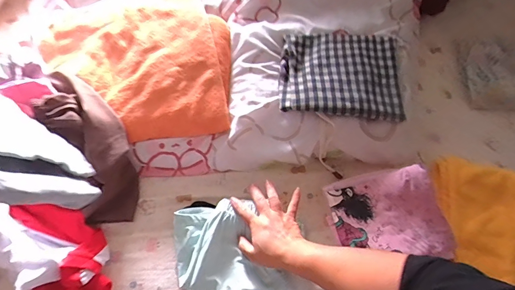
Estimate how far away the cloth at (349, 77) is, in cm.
69.2
